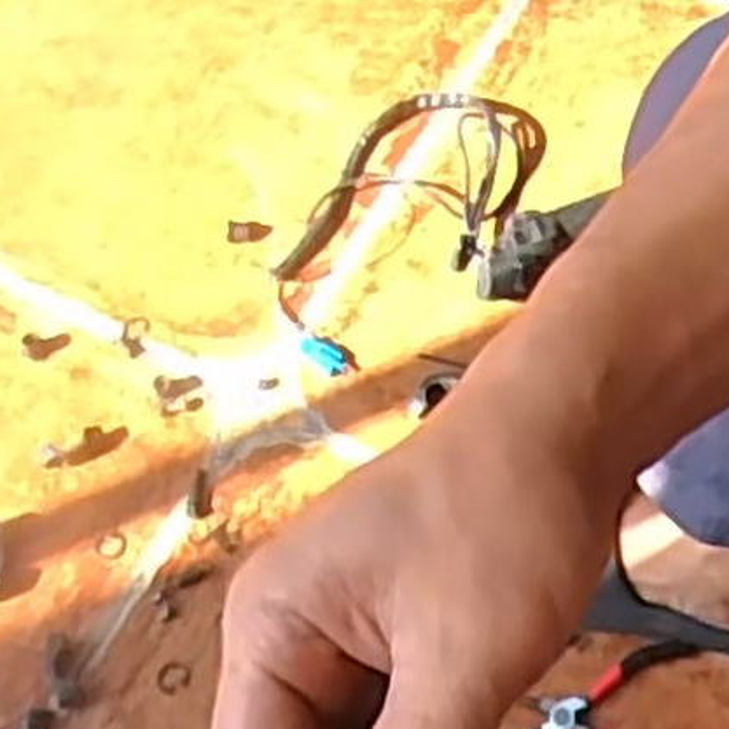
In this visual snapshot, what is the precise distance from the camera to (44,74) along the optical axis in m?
0.98

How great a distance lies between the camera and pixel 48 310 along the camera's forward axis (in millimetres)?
884

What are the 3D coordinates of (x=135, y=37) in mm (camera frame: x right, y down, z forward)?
(-184, -262, 993)

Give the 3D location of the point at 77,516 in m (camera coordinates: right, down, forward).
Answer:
(-0.180, 0.094, 0.813)

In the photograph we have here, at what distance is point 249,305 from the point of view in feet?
2.87

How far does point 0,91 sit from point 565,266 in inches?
30.32

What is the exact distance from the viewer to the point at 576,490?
0.922ft

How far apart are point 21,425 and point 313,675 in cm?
60.9

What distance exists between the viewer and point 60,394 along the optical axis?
85.6 cm

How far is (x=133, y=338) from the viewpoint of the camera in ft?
2.85

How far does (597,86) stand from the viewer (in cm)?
94.8

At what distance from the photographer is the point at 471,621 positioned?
0.845 feet

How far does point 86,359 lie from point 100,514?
0.11 meters

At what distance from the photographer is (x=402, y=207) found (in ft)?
2.95

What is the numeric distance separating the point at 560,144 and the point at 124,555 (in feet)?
1.39

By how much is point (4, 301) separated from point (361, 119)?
0.966 feet

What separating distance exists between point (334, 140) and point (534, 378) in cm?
68.1

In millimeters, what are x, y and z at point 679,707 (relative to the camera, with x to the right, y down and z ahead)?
(179, 193, 742)
